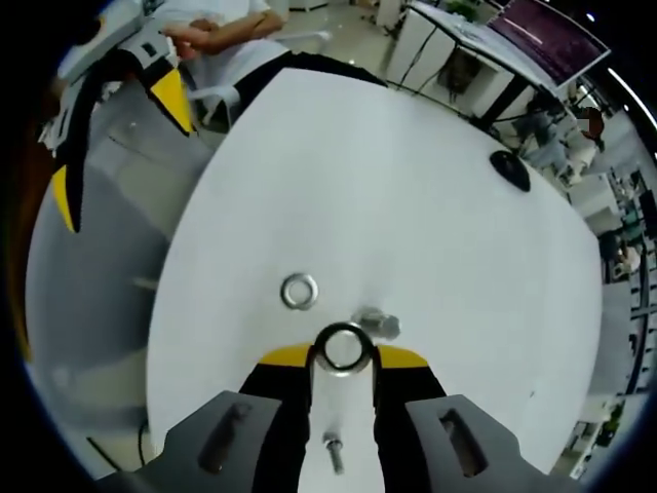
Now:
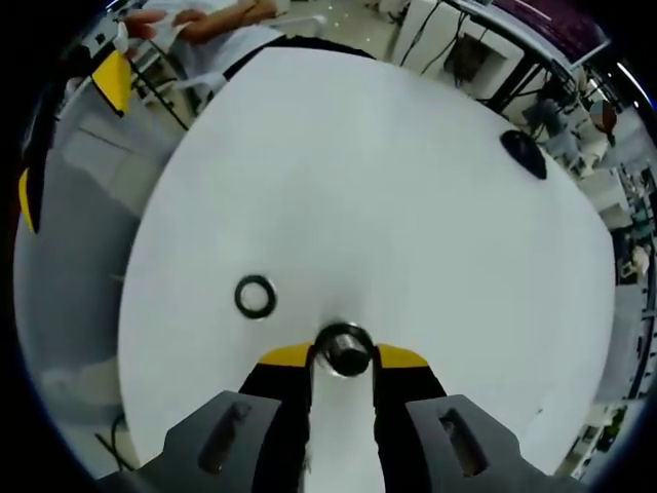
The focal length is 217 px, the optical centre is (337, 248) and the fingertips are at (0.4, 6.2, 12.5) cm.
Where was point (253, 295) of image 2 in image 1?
[298, 289]
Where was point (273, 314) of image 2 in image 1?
[313, 305]
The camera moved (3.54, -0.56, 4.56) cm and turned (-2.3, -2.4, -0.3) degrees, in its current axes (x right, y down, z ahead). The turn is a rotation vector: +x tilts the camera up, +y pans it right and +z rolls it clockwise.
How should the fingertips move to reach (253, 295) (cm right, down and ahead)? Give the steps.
Match in image 1: (298, 289)
Lens distortion: too large to triangulate
Depth by eye ≈ 16.1 cm
Right of the camera ≈ -6.7 cm
Down from the camera ≈ 3.7 cm
From the fingertips = (right, down, depth) - fingertips = (-6.7, 3.7, 16.1) - (0.4, 6.2, 12.5) = (-7.1, -2.5, 3.6) cm
Between the fingers? no
